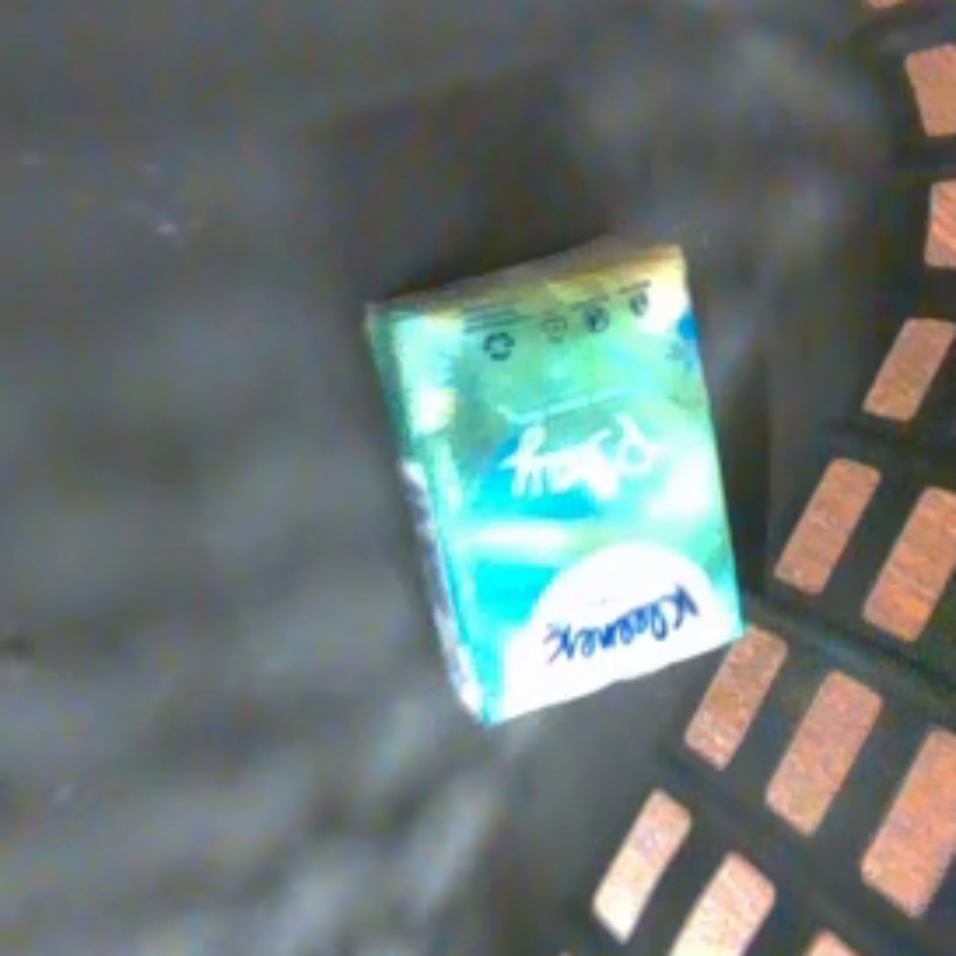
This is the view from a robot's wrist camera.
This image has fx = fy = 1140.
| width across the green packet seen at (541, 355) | 5cm |
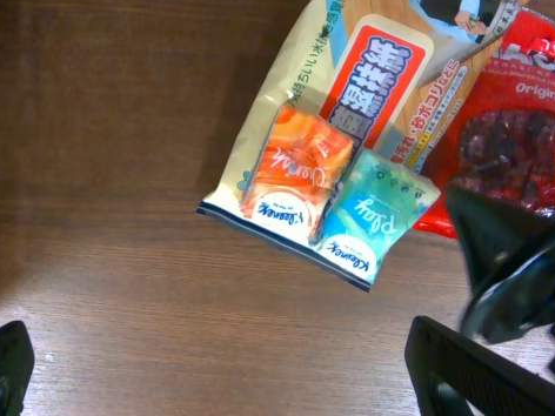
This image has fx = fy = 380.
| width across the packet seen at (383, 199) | 4cm |
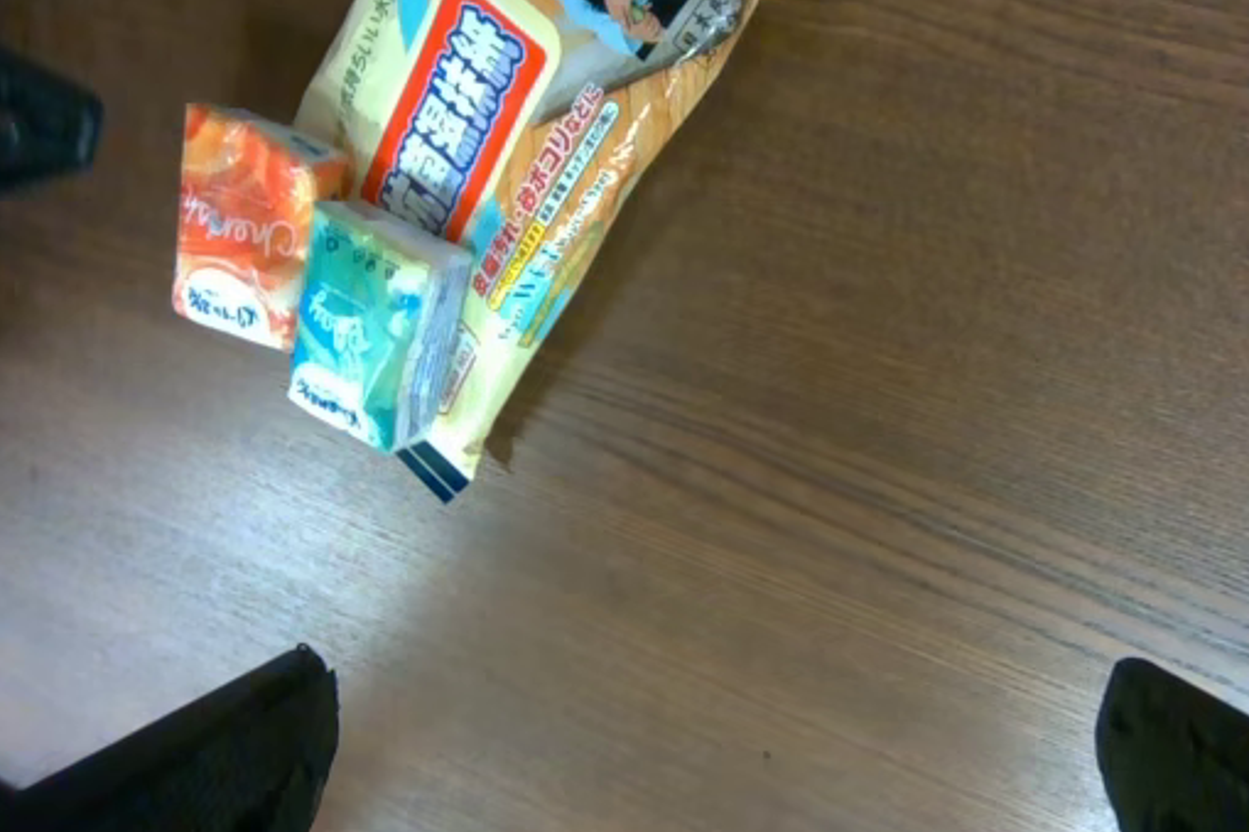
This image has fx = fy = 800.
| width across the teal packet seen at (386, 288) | 5cm |
